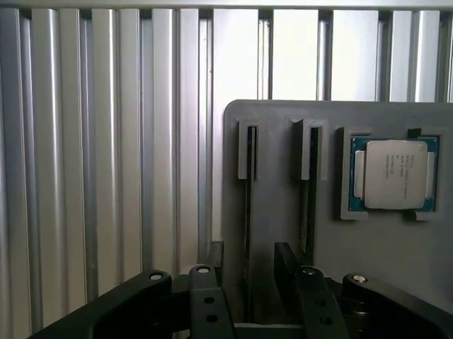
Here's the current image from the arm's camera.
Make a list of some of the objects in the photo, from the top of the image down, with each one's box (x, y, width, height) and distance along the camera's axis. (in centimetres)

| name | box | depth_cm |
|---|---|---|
| gray plastic tray | [222, 100, 231, 223] | 17.2 |
| silver CPU processor | [355, 140, 78, 70] | 16.7 |

